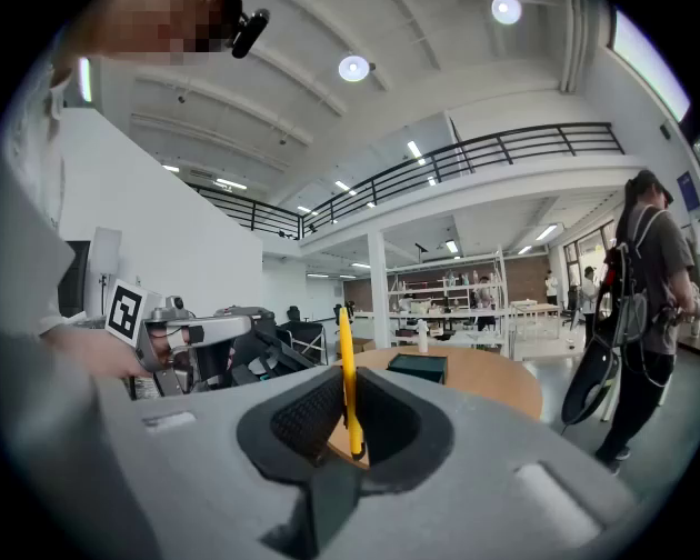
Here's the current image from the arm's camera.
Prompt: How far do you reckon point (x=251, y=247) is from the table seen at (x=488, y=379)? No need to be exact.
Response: Just about 9 feet.

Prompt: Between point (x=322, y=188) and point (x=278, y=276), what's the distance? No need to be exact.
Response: That's roughly 13 feet.

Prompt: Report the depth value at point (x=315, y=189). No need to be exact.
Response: I'd estimate 21 feet.

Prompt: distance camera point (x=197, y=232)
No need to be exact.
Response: 5 feet from the camera.

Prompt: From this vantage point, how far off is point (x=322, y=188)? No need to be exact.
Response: Roughly 21 feet.

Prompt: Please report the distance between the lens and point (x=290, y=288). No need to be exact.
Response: Depth: 17 feet.

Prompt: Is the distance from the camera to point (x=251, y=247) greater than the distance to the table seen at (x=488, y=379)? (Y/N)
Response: Y.

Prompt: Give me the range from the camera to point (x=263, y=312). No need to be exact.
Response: Its depth is about 5 feet.

